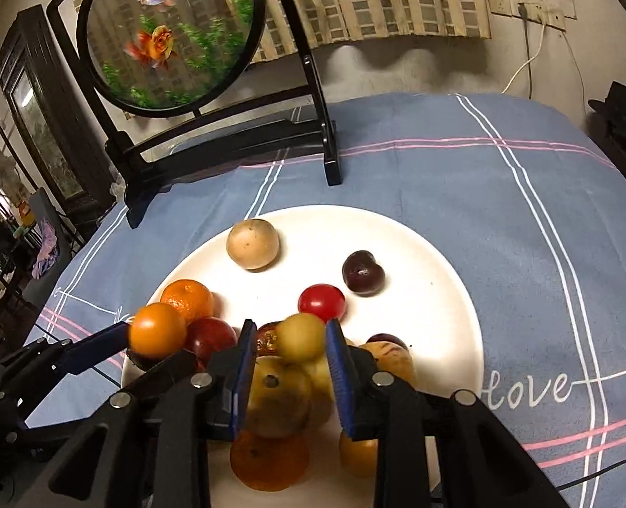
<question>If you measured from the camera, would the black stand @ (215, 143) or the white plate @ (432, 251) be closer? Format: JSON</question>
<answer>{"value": "white plate"}</answer>
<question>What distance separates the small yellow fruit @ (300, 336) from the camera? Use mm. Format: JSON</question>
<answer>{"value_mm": 140}</answer>
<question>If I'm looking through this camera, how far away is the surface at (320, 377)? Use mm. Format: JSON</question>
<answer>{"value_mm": 136}</answer>
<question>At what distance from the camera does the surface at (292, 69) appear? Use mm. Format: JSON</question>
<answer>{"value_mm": 808}</answer>
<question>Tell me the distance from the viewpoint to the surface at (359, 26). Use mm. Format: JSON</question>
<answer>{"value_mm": 603}</answer>
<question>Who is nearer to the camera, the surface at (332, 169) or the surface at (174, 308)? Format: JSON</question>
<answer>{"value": "surface at (174, 308)"}</answer>
